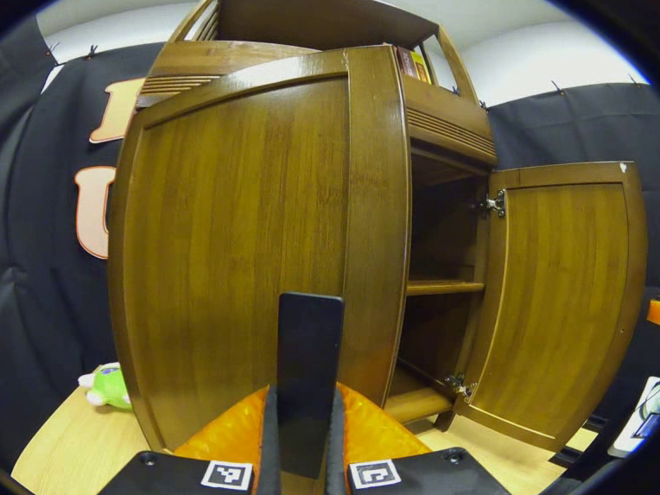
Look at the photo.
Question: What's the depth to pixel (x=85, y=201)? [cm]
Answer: about 58.2 cm

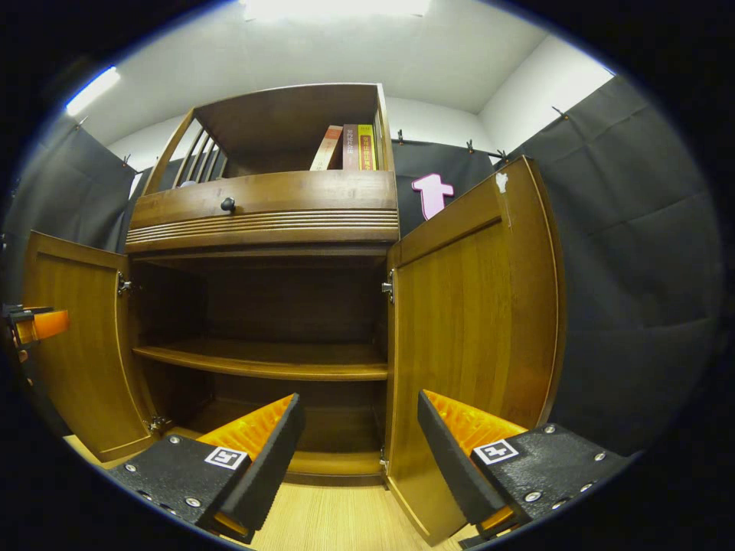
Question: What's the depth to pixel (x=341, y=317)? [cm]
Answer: about 76.3 cm

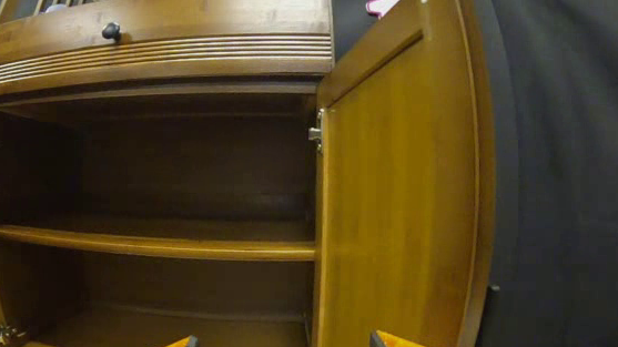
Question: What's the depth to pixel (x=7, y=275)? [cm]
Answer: about 46.2 cm

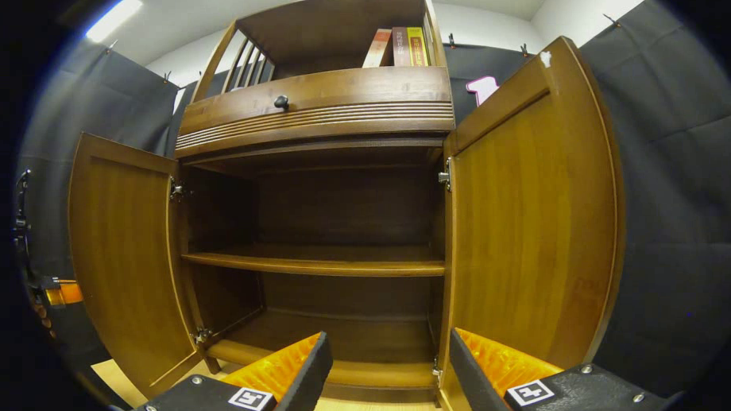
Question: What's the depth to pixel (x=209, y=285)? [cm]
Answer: about 54.9 cm

